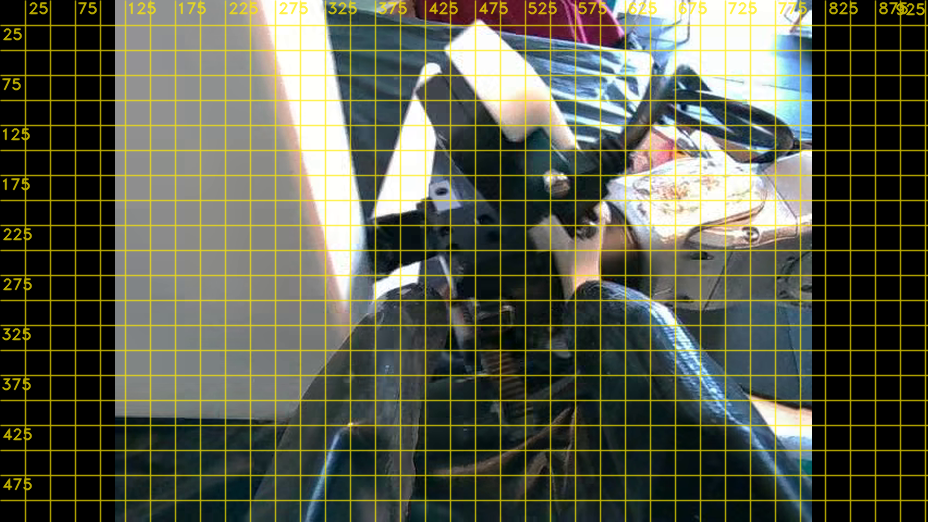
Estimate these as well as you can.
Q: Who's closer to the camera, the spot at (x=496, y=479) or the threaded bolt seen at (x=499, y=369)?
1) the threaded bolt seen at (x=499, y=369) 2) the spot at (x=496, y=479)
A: 1
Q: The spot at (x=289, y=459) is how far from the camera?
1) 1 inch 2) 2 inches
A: 2
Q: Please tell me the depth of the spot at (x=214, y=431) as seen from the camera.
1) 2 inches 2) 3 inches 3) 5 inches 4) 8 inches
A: 4
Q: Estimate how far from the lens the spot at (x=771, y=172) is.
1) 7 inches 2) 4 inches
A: 1
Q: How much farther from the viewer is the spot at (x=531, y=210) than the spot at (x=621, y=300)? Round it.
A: 2 inches
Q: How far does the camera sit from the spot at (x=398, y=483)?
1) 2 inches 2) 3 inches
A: 2
